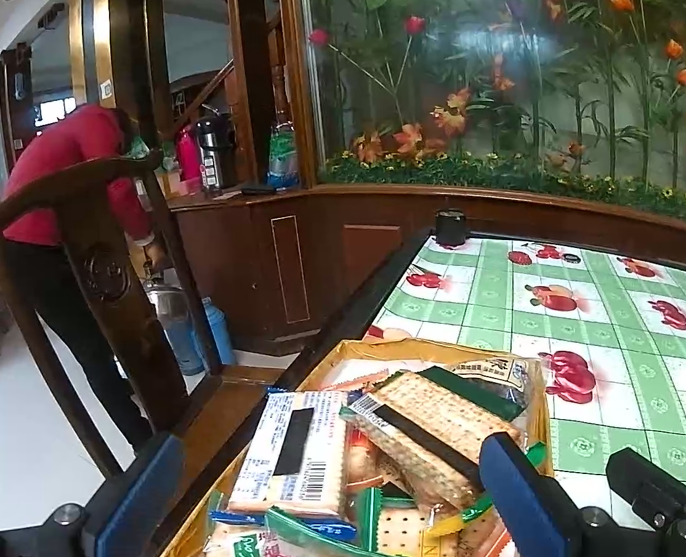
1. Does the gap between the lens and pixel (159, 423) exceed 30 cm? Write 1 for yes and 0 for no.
1
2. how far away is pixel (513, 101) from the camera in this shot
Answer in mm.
about 1157 mm
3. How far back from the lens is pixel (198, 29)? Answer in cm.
about 354.6 cm
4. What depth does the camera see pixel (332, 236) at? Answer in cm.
about 153.4 cm
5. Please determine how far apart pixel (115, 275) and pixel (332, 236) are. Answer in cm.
about 105.4 cm
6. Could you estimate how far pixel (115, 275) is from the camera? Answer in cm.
about 54.5 cm
